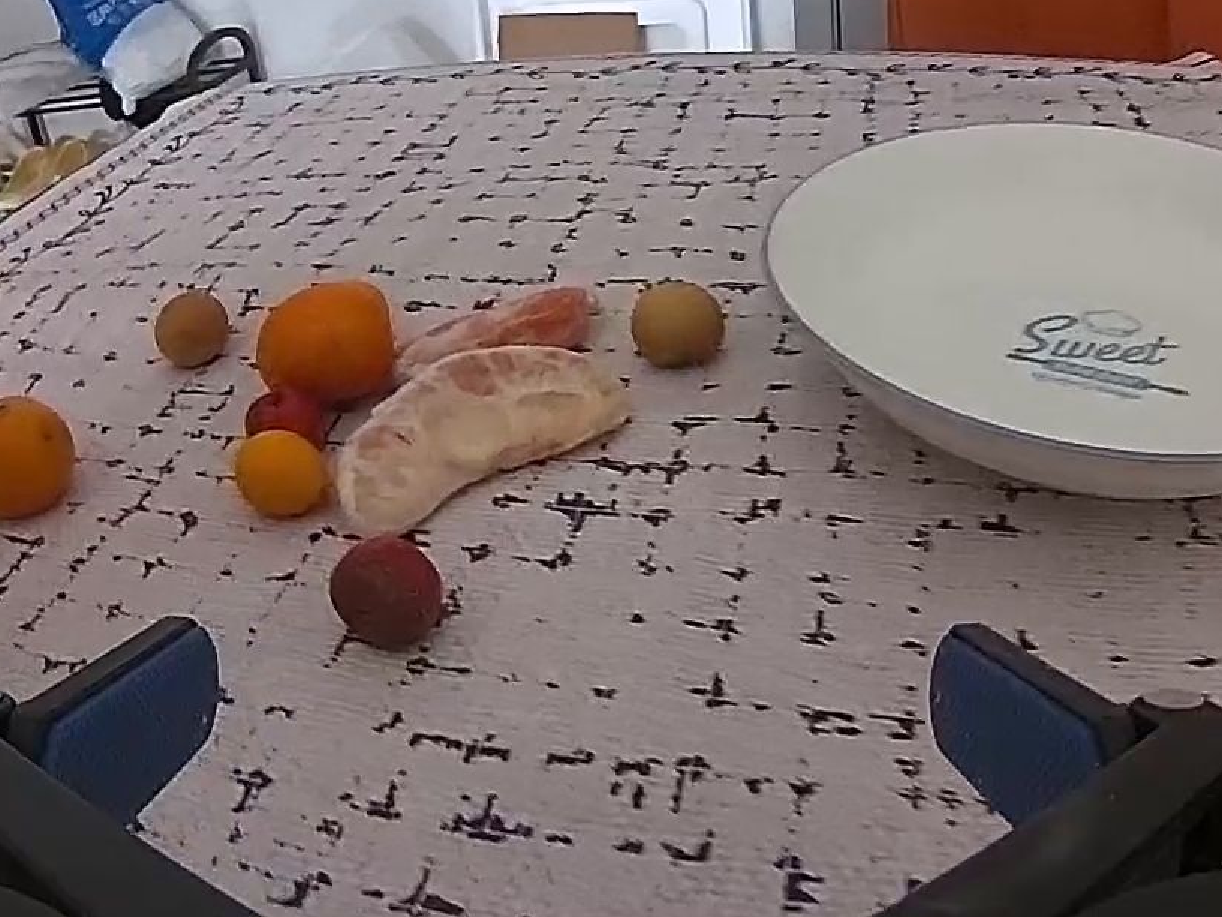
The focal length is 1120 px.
Turn this picture through a half turn: is the white plate at (1072,309) then on the left or right of it?
Left
If you cropped inward from the left edge of this photo, which would be cut off first, the small orange fruit at (15,450) or the small dark red fruit at (382,586)?
The small orange fruit
Does the small dark red fruit at (382,586) lie within pixel columns width / 2 to width?
No
